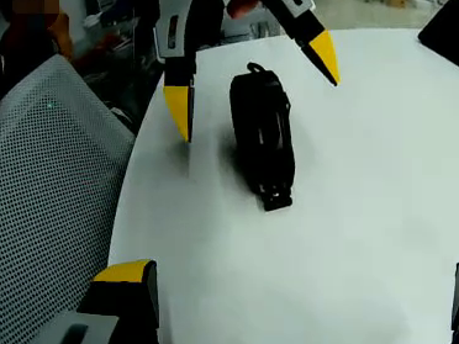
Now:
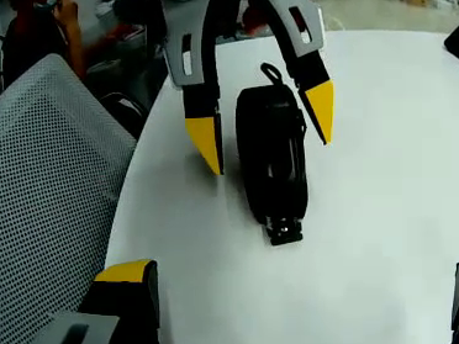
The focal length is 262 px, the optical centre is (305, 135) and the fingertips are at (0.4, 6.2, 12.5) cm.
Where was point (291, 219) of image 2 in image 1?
[281, 186]
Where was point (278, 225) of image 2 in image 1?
[270, 191]
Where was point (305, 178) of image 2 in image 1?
[291, 148]
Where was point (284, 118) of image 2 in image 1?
[272, 95]
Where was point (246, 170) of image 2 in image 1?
[240, 147]
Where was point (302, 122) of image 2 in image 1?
[286, 100]
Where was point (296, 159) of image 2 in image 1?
[283, 130]
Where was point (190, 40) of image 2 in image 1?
[177, 20]
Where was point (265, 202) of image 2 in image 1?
[257, 169]
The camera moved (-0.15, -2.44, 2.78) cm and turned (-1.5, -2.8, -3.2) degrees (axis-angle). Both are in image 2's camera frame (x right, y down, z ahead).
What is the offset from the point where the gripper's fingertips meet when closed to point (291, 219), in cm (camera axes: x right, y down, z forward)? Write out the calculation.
Same point in image 1: (281, 186)
Lens distortion: small
Without the rotation = (281, 186) rotated by (1.5, 2.8, 3.2) degrees = (291, 178)
Disparity in y = 178 − 219 = -41 px
Pixels from centre = 178 − 135 = 43 px
Depth = (focal length × move down − pixels from centre × move ahead) / disparity = (262 × (-2.44) − 43 × 2.78) / (-41) = (-639.28 − 119.54) / (-41) = -758.82 / (-41) = 18.5 cm
Right of the camera ≈ -1.0 cm
Down from the camera ≈ 6.2 cm
Offset = (right, down, depth) − fingertips = (-1.0, 6.2, 18.5) − (0.4, 6.2, 12.5) = (-1.4, 0.0, 6.0) cm
Between the fingers? no
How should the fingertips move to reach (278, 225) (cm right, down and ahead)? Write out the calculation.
Same point in image 1: (270, 191)
Lens distortion: small
Without the rotation = (270, 191) rotated by (1.5, 2.8, 3.2) degrees = (280, 182)
Disparity in y = 182 − 225 = -43 px
Pixels from centre = 182 − 135 = 47 px
Depth = (focal length × move down − pixels from centre × move ahead) / disparity = (262 × (-2.44) − 47 × 2.78) / (-43) = (-639.28 − 130.66) / (-43) = -769.94 / (-43) = 17.9 cm
Right of the camera ≈ -2.0 cm
Down from the camera ≈ 6.4 cm
Offset = (right, down, depth) − fingertips = (-2.0, 6.4, 17.9) − (0.4, 6.2, 12.5) = (-2.4, 0.2, 5.4) cm
Between the fingers? no
